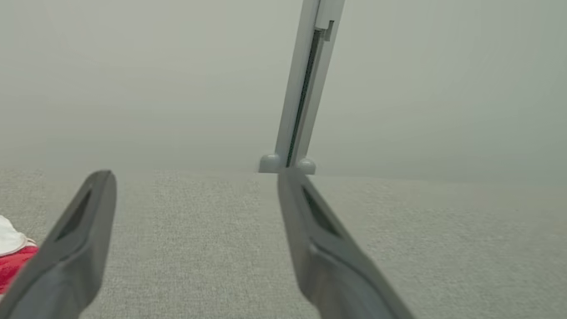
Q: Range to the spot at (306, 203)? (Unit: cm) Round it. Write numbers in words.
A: Ten centimetres.
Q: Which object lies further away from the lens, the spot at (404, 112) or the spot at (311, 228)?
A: The spot at (404, 112).
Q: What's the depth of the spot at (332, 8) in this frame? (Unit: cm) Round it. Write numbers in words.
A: Seventy-two centimetres.
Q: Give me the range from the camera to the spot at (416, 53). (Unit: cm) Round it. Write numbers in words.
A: Seventy-eight centimetres.
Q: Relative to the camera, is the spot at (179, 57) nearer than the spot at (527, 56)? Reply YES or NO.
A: YES.
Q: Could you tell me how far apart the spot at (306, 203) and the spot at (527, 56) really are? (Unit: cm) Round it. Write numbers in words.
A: Eighty-eight centimetres.
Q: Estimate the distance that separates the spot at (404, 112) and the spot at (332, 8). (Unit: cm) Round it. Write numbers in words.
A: Twenty-five centimetres.
